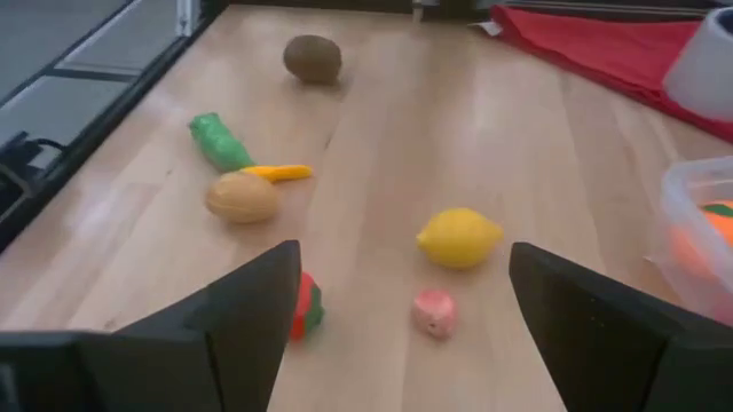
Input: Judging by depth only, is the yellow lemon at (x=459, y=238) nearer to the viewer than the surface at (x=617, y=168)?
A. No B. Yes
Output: B. Yes
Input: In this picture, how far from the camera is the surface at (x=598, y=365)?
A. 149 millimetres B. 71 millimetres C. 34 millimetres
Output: B. 71 millimetres
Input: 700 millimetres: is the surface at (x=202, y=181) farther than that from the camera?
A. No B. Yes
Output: A. No
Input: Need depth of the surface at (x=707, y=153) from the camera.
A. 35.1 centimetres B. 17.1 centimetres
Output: A. 35.1 centimetres
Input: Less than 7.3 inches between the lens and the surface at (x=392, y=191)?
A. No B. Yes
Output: A. No
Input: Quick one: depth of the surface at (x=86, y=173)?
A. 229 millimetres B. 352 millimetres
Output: B. 352 millimetres
